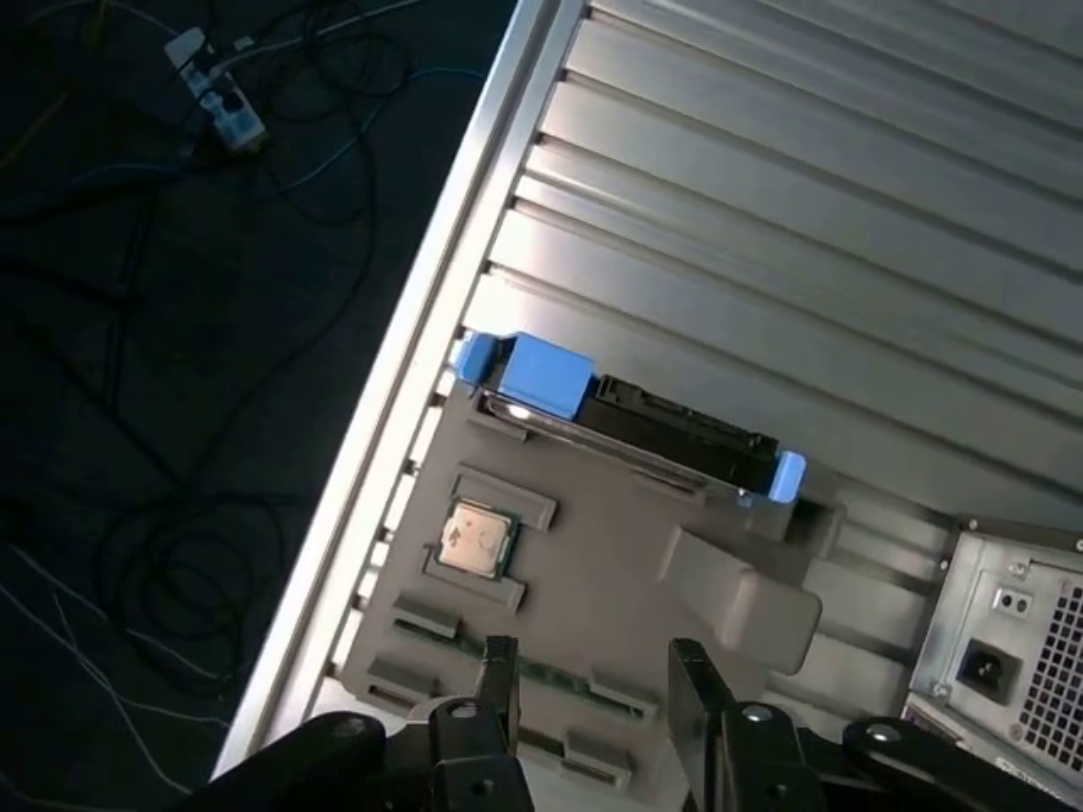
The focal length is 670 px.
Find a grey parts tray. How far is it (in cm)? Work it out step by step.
Location: (626, 562)
Endpoints: (394, 535), (766, 681)
Apparent size = sqrt((766 - 394)^2 + (681 - 535)^2) = 400 px
Actual size ≈ 21.8 cm
Distance = focal length * actual size / apparent size = 670 * 21.8 / 400 = 36.5 cm
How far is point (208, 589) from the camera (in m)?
1.173
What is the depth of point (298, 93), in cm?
118.8
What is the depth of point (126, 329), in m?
1.171
